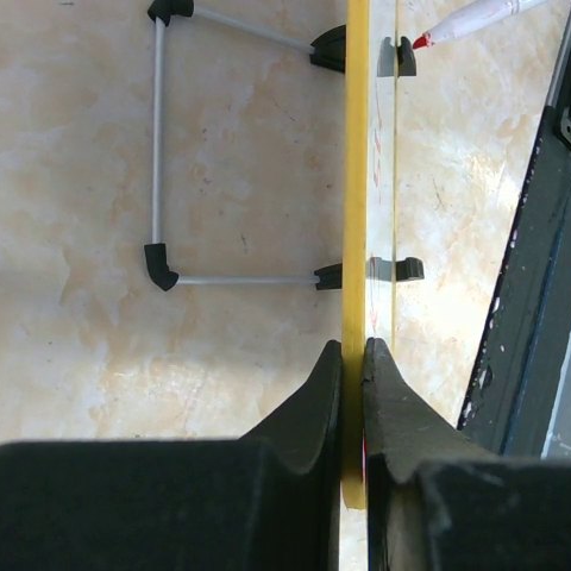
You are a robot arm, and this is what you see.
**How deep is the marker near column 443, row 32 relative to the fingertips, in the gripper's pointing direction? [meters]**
0.086 m.

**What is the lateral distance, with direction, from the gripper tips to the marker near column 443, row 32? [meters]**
Right by 0.028 m.

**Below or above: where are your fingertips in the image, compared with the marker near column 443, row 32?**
Below.

